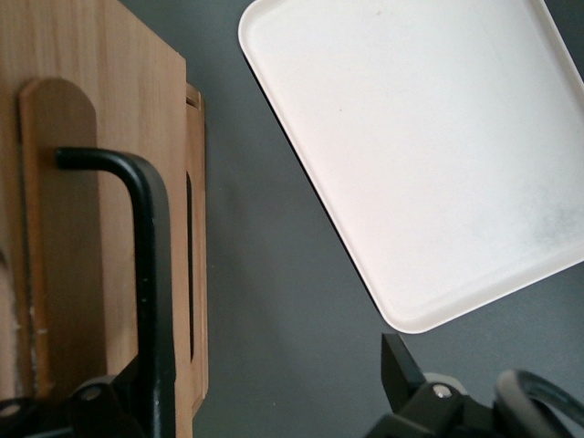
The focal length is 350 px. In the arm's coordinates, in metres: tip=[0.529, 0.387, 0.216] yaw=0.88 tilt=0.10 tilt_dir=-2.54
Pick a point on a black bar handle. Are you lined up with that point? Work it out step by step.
Black bar handle: pixel (152, 387)
Spot straight below the gripper: (309, 246)
Offset right in the image ~ -0.035 m
Offset up in the image ~ 0.003 m
Image right, in the arm's axes = (cos(yaw), sin(yaw)) = (cos(0.88), sin(0.88)) = (0.637, 0.771)
Image up, in the arm's axes = (-sin(yaw), cos(yaw)) = (-0.771, 0.637)
Move = offset right * image right + offset up * image up = -0.035 * (0.637, 0.771) + 0.003 * (-0.771, 0.637) = (-0.025, -0.025) m
Target = tip + move = (0.529, 0.387) + (-0.025, -0.025) = (0.504, 0.362) m
Length of the move = sqrt((-0.025)**2 + (-0.025)**2) = 0.035 m
Lined up (within 0.02 m)? 0.035 >= 0.02, so no
